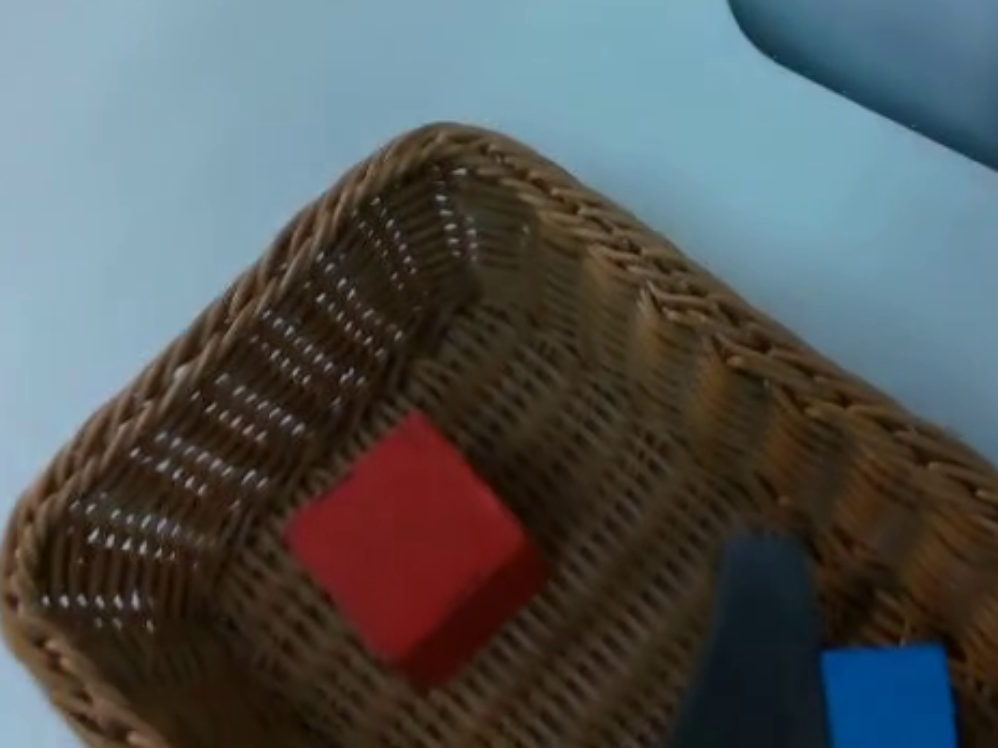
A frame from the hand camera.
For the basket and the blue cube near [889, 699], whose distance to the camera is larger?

basket

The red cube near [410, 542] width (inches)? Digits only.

1.9

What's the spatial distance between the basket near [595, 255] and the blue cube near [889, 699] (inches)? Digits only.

5.7

